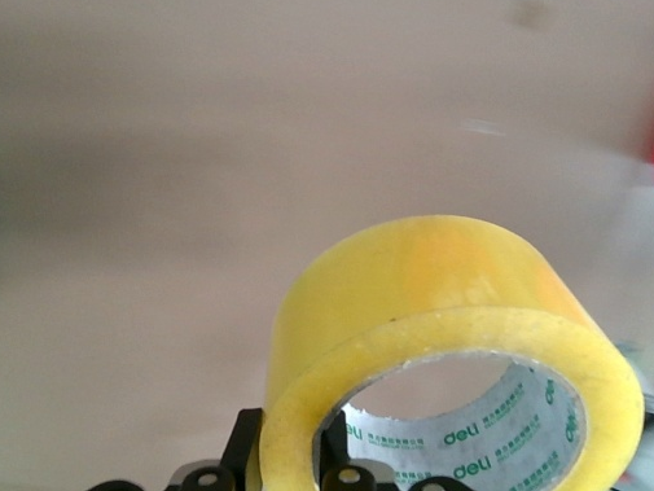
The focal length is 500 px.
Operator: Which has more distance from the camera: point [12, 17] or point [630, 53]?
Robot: point [630, 53]
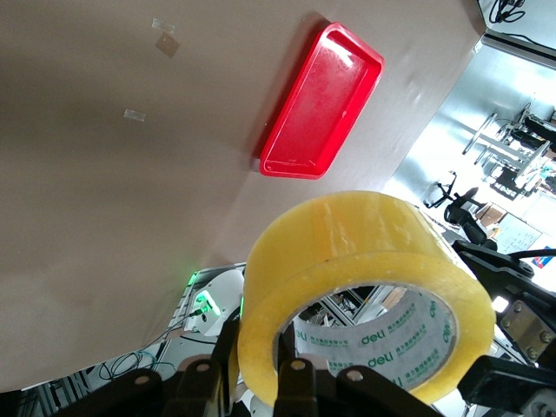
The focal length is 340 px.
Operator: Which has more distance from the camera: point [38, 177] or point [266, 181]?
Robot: point [266, 181]
